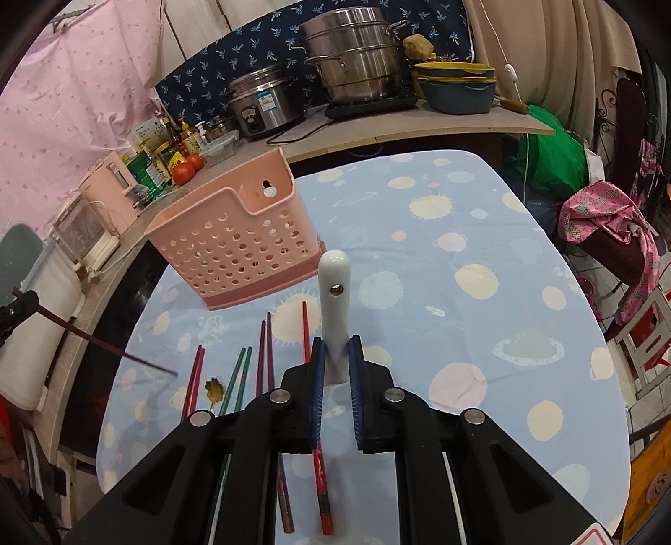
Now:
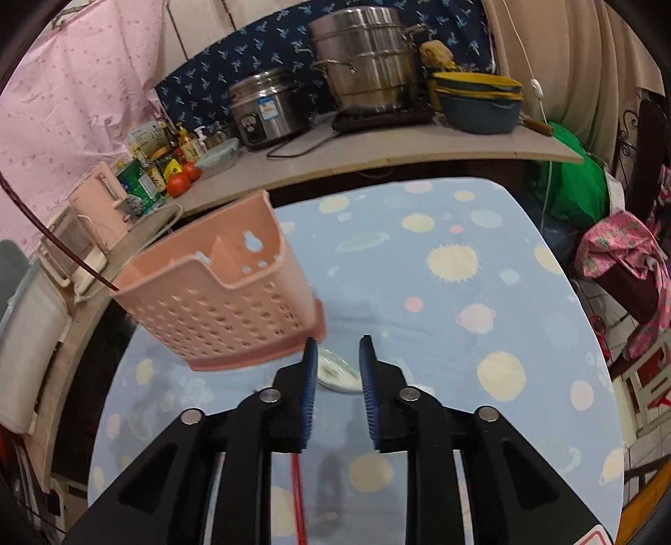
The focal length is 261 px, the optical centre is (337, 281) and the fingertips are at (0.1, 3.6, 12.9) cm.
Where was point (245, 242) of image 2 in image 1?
[263, 190]
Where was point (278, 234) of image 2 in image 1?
[291, 179]
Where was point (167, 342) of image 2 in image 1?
[190, 279]
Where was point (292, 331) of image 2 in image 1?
[300, 259]
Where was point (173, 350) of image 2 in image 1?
[194, 288]
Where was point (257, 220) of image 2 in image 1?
[273, 170]
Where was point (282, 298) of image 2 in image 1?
[294, 225]
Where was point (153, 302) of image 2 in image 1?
[186, 233]
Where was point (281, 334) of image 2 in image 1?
[291, 261]
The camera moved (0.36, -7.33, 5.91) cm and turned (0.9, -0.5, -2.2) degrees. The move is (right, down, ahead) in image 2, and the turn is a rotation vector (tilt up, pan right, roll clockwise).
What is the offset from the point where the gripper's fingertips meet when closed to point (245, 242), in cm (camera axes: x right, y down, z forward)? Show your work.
Same point in image 1: (263, 190)
Lens distortion: too large to triangulate
Depth by eye ≈ 23.4 cm
Right of the camera ≈ -8.6 cm
Down from the camera ≈ -3.7 cm
Offset = (right, down, depth) - fingertips = (-8.6, -3.7, 23.4) - (0.1, 3.6, 12.9) = (-8.7, -7.3, 10.5) cm
Between the fingers? no
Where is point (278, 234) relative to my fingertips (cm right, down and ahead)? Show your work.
Same point in image 1: (291, 179)
Lens distortion: too large to triangulate
Depth by eye ≈ 22.8 cm
Right of the camera ≈ -5.3 cm
Down from the camera ≈ -4.2 cm
Offset = (right, down, depth) - fingertips = (-5.3, -4.2, 22.8) - (0.1, 3.6, 12.9) = (-5.4, -7.8, 9.9) cm
Between the fingers? no
